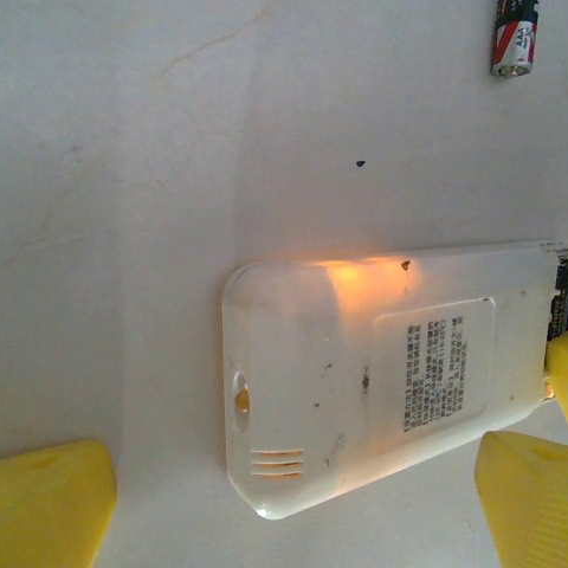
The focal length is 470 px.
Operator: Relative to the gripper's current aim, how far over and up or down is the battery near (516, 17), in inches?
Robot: Move the gripper 2.4 in right and 3.3 in up.
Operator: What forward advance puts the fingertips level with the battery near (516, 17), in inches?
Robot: Approx. 2.9 in.
